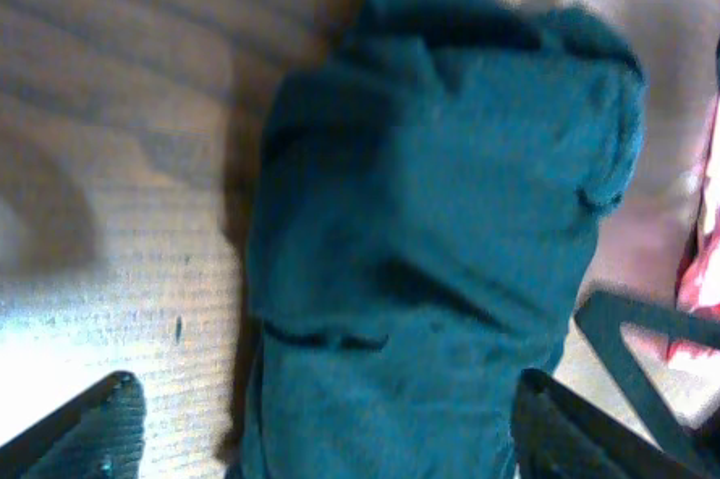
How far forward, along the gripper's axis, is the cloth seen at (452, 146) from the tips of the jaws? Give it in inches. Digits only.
2.4
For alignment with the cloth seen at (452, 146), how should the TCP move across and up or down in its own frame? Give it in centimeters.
right: 3.6 / up: 2.6
